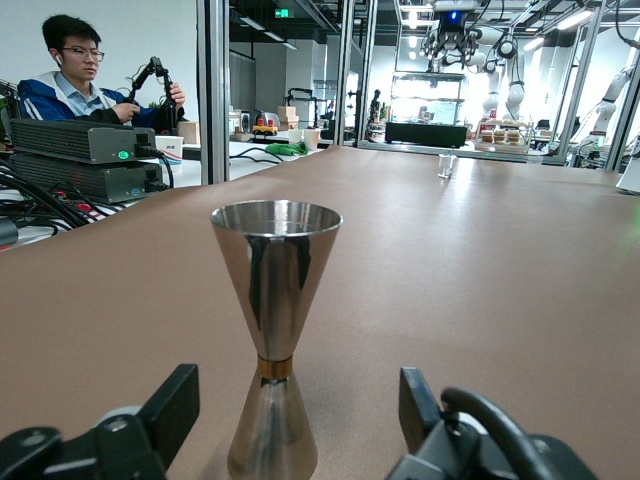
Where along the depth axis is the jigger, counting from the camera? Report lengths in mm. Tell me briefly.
146 mm from the camera.
